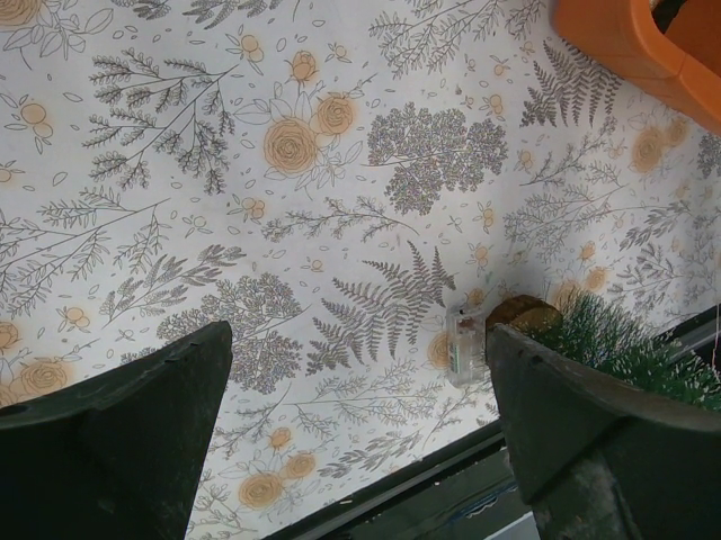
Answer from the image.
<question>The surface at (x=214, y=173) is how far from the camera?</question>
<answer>Close to 12.1 in.</answer>
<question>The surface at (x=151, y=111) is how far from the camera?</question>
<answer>Close to 11.1 in.</answer>
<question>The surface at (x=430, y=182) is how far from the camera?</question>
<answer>Close to 14.5 in.</answer>
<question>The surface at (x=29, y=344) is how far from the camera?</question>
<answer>Close to 11.7 in.</answer>
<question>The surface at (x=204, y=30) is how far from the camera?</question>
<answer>Close to 11.0 in.</answer>
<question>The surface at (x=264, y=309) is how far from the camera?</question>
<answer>Close to 13.7 in.</answer>
